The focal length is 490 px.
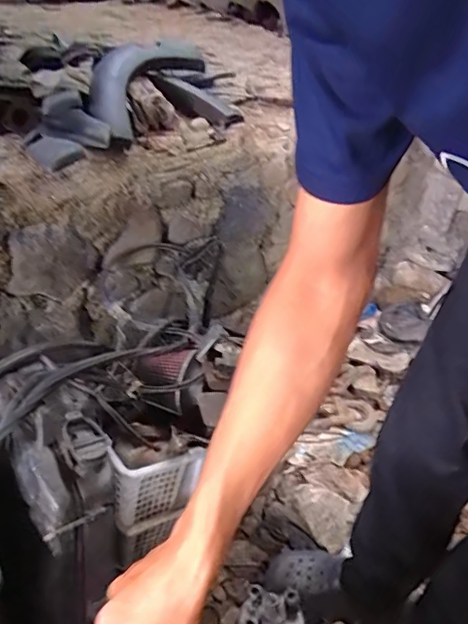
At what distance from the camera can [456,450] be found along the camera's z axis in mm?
651

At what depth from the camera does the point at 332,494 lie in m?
1.20

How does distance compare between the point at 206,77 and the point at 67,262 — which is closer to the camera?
the point at 67,262

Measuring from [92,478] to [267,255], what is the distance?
0.91 meters

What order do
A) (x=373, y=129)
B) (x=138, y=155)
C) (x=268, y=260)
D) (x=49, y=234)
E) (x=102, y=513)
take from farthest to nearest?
1. (x=268, y=260)
2. (x=138, y=155)
3. (x=49, y=234)
4. (x=102, y=513)
5. (x=373, y=129)

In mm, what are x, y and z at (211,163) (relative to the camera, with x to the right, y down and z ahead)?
(-59, -388, 1281)

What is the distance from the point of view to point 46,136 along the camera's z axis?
3.433ft

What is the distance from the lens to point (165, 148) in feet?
4.20

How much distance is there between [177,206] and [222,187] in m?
0.14

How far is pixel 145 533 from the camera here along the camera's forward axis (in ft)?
3.15

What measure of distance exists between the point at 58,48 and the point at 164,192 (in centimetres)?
49.1

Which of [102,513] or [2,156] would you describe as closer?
[102,513]

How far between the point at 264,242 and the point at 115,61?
640 mm

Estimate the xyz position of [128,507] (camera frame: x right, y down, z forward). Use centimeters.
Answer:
(-19.7, 36.5, 91.6)

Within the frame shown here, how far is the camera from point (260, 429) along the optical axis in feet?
1.22

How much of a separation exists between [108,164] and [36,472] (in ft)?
2.42

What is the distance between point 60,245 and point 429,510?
89.1 cm

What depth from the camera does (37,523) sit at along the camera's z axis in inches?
31.82

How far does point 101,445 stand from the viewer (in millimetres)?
809

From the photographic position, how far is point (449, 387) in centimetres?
60.4

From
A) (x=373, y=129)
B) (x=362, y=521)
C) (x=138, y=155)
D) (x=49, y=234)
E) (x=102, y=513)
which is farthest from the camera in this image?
(x=138, y=155)

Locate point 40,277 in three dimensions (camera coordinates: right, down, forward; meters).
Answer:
(-0.427, -0.076, 1.083)

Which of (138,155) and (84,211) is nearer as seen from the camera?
(84,211)
